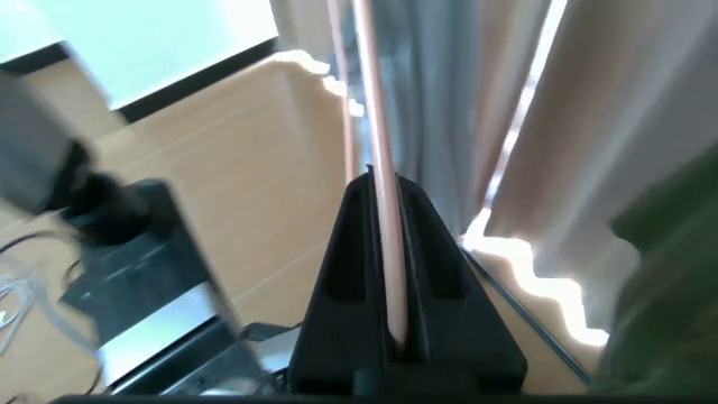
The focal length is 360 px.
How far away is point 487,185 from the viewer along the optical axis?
1023 mm

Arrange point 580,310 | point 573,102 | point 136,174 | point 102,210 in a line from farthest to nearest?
point 136,174 → point 580,310 → point 573,102 → point 102,210

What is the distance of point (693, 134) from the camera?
1.771 feet

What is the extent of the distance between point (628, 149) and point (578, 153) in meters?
0.093

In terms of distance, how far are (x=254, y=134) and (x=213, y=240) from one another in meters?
0.507

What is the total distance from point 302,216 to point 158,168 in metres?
0.729

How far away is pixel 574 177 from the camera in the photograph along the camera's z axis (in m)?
0.751

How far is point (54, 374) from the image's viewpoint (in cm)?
108.0

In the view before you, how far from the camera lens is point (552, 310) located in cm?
101.6

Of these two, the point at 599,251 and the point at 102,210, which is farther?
the point at 599,251

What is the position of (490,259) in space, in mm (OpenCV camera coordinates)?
(409, 176, 1116)

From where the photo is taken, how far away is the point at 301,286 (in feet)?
3.825

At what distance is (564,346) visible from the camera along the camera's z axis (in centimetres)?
97.1

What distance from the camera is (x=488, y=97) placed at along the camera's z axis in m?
0.774

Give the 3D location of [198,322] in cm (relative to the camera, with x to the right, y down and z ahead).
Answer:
(-18.0, 13.7, 41.3)

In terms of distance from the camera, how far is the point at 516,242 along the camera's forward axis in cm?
108.0

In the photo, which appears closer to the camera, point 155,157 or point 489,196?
point 489,196

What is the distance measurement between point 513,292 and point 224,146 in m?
1.245

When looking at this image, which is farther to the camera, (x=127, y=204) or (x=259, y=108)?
(x=259, y=108)

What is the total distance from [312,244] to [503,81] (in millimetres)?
781

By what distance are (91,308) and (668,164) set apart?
2.822 feet

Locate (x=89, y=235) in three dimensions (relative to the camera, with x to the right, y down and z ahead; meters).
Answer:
(-0.337, 0.042, 0.458)

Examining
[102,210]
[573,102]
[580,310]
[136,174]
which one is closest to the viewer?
[102,210]
